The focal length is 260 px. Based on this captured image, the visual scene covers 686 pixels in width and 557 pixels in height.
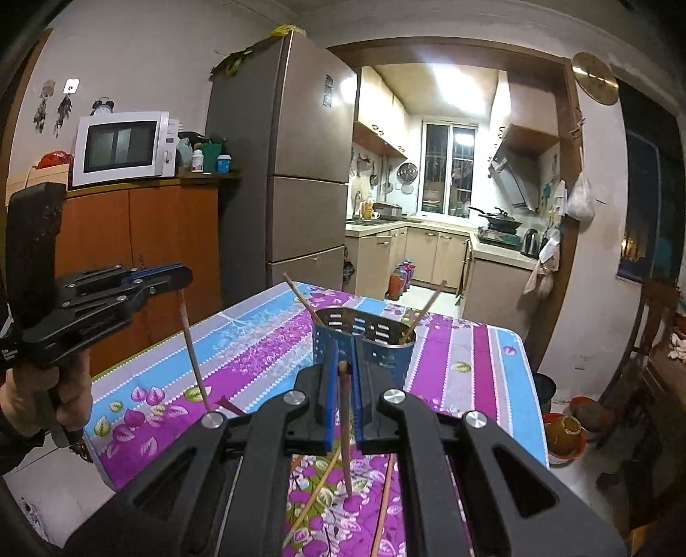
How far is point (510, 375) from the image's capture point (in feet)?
1.475

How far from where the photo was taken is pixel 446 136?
3014 mm

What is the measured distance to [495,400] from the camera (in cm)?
38.5

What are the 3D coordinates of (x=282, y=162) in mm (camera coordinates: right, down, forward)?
(-240, -469, 925)

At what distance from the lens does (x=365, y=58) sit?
1.314 meters

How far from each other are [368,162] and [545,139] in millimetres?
2144

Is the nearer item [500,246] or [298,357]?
[298,357]

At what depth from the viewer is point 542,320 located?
4.145 feet

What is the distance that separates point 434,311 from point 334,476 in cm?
247.1

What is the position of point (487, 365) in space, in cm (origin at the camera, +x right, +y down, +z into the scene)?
(30.8, 17.6, 48.8)

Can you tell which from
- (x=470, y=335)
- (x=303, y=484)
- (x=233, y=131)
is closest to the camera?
(x=303, y=484)

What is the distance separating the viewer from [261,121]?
89.0 cm

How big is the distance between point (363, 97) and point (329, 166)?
45.20 inches

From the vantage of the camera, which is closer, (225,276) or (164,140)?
(164,140)

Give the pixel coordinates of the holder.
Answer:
(368,343)

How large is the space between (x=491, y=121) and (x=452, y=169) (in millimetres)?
1027

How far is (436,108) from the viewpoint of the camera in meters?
2.620

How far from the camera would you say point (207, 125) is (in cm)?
110.1
